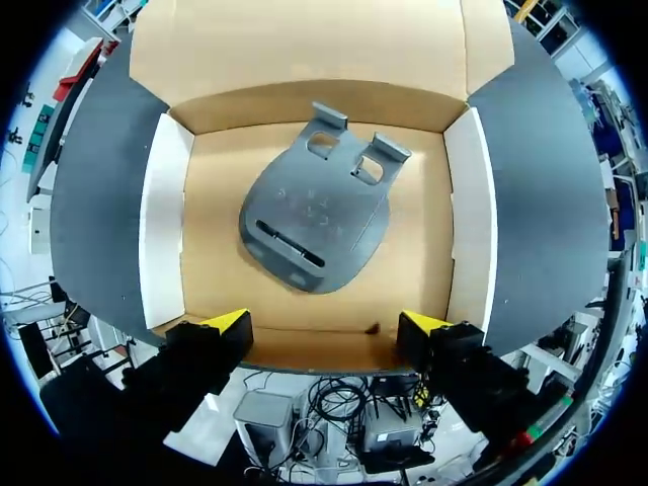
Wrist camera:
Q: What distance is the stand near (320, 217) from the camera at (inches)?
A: 4.1
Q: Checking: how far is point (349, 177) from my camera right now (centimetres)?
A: 10.5
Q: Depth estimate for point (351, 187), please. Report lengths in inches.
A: 4.1
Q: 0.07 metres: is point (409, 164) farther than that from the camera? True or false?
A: True
